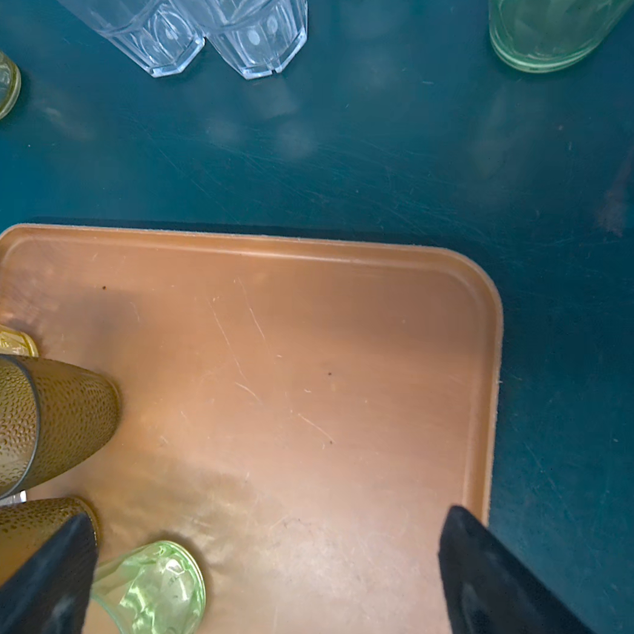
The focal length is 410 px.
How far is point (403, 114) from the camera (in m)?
0.25
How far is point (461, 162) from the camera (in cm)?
23.8
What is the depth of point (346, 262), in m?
0.25
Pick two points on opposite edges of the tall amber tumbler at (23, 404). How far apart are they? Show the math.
True size ~ 7.0 cm
Edges: (4, 355), (51, 477)
Size in pixels = sqrt((51 - 4)**2 + (477 - 355)**2) = 131 px
